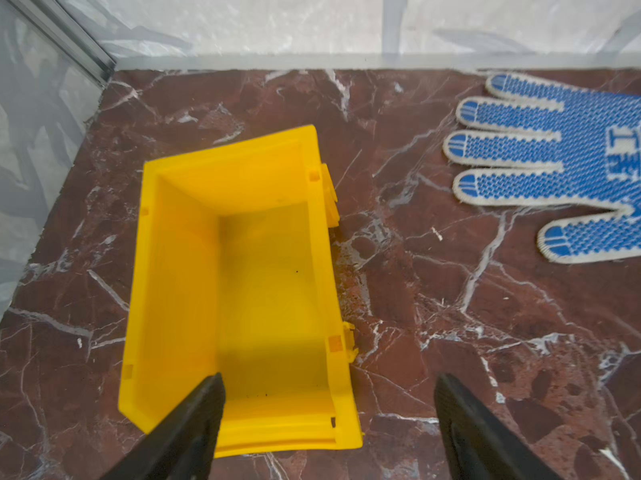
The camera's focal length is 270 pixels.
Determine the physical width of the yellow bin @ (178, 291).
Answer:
0.123 m
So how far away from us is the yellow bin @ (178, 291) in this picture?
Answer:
0.188 m
